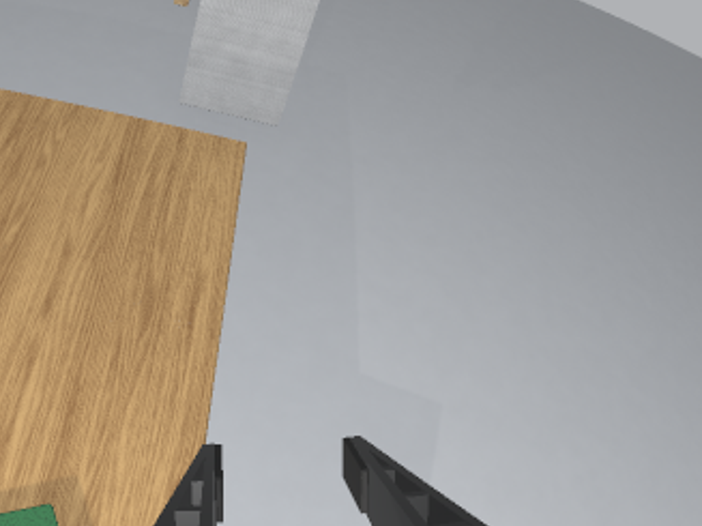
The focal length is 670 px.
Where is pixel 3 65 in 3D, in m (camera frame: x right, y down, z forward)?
(-1.139, -0.662, 1.923)

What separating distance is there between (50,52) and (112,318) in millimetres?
1954

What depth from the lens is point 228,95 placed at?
206.7 cm

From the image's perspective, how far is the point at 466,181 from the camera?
2.337 meters

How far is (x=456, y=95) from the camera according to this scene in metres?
2.742

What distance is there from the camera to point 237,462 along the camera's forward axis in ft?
4.454

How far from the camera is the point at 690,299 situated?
7.827 ft

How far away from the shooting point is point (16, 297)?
1.460ft

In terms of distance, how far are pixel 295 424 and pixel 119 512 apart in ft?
3.657

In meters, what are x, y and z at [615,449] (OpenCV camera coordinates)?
(0.764, 0.524, 1.756)

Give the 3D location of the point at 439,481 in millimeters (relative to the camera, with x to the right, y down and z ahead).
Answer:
(217, 509, 1502)

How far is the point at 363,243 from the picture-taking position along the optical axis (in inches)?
76.31

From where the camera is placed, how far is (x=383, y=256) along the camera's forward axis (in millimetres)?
1931

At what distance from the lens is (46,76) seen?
1.957 metres
